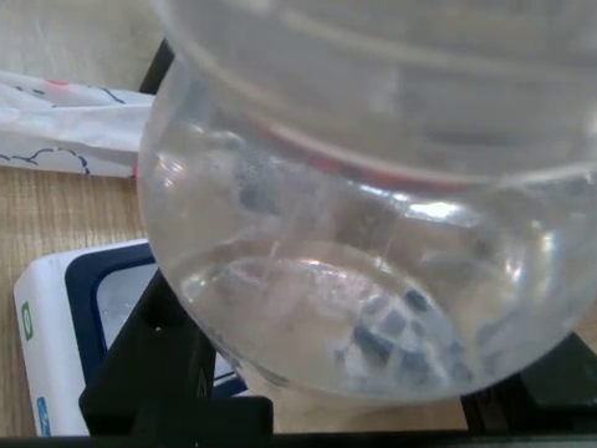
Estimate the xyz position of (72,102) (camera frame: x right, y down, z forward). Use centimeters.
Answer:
(-13.1, -7.1, 23.1)

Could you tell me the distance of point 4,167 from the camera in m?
0.249

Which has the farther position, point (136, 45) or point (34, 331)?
point (136, 45)

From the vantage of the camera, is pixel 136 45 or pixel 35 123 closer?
pixel 35 123

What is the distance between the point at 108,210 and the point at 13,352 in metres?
0.102

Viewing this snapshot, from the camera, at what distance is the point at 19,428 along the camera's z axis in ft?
0.694

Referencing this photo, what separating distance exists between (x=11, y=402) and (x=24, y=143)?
14.0cm

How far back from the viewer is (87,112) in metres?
0.230

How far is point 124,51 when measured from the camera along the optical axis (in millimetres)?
323

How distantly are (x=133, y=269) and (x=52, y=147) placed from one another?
84mm

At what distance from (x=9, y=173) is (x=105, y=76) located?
0.105 meters

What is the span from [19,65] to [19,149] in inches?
3.87

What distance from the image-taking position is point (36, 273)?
196 mm

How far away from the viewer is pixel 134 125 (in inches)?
9.61

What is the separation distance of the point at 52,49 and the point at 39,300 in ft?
0.657

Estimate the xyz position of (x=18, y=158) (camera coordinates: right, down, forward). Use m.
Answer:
(-0.159, -0.037, 0.224)

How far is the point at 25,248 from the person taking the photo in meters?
0.243

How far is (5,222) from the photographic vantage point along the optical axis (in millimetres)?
241

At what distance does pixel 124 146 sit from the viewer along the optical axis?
0.778 ft

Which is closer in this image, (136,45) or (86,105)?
(86,105)

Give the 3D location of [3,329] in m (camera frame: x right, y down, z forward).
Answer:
(-0.167, 0.059, 0.224)
